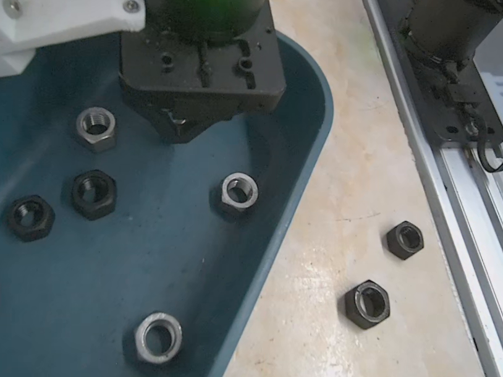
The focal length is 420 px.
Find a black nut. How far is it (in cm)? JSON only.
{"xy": [95, 190], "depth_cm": 24.6}
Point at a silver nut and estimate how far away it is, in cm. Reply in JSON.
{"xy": [95, 120], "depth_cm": 26.6}
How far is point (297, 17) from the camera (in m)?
0.360
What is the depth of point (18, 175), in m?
0.243
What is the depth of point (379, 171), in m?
0.306
